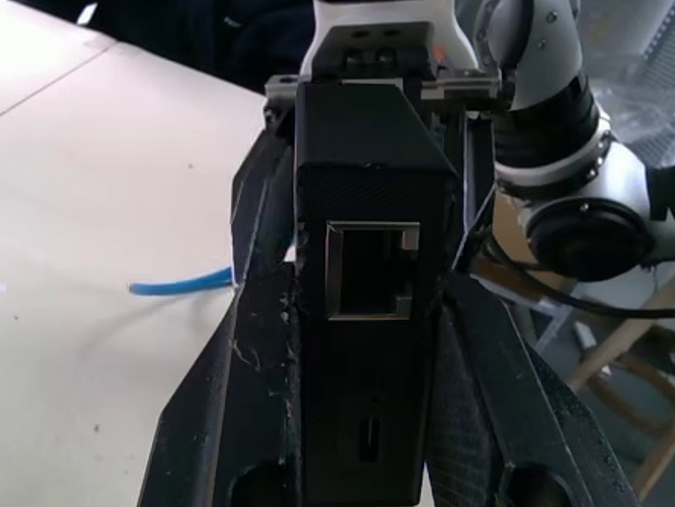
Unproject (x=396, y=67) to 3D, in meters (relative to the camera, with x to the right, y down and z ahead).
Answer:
(0.016, -0.052, 0.167)

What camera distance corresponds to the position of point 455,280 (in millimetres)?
88

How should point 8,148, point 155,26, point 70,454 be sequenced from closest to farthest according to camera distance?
point 70,454
point 8,148
point 155,26

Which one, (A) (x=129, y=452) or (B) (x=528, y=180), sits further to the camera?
(B) (x=528, y=180)

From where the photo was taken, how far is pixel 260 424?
62 mm

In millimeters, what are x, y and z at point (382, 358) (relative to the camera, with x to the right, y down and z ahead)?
(6, 15, 85)

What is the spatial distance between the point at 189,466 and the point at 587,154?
297 millimetres

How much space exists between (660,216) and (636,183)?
0.024 meters

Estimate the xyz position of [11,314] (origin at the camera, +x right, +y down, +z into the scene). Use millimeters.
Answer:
(-159, 30, 283)

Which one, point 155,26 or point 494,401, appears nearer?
point 494,401

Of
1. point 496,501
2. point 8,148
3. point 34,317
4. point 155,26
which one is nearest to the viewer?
point 496,501

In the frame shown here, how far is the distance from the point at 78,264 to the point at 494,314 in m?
0.302

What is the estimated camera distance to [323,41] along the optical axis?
18.2cm

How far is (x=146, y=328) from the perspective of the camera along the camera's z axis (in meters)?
0.312

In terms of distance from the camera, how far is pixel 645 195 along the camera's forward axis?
1.094 feet

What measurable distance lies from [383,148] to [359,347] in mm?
28

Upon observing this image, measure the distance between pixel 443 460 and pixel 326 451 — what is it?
1.8 centimetres

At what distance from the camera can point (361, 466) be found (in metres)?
0.092

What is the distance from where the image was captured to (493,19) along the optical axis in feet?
0.855

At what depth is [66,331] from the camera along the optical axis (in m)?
0.288

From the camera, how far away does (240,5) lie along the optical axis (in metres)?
0.812

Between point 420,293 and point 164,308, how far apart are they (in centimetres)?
27.2

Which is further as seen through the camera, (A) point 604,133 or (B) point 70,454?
(A) point 604,133
